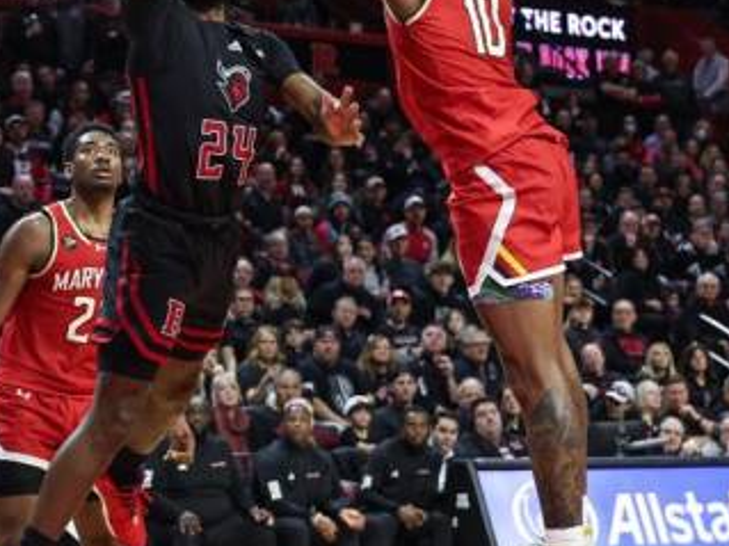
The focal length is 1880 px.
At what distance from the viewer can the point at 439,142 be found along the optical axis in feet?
17.8

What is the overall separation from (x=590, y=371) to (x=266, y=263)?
2810 millimetres

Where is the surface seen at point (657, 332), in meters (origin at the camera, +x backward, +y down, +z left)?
(-17.08, 0.54, -2.66)

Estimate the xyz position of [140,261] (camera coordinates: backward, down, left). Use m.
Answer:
(-5.51, -0.03, 0.66)

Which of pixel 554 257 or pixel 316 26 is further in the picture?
pixel 316 26

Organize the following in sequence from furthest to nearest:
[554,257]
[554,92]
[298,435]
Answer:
[554,92]
[298,435]
[554,257]

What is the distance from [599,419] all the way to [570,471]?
31.3ft

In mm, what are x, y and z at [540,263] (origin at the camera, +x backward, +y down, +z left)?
(-5244, -26, -492)

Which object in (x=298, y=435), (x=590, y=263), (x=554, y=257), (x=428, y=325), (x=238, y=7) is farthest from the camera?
(x=590, y=263)

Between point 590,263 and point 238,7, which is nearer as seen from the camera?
point 238,7

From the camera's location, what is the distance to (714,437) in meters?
14.6

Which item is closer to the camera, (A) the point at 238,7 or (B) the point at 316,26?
(A) the point at 238,7

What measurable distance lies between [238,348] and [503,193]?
927 cm

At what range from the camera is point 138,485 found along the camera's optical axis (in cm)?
595

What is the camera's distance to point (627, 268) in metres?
17.8

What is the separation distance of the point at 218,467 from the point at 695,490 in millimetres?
3505

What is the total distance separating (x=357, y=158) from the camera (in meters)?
19.0

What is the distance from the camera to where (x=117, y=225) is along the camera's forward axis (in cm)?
564

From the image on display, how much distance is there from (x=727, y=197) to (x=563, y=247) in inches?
611

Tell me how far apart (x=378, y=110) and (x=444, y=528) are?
25.7 feet

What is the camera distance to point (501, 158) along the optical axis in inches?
210

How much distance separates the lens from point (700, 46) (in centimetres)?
2561

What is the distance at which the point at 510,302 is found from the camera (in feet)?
17.1
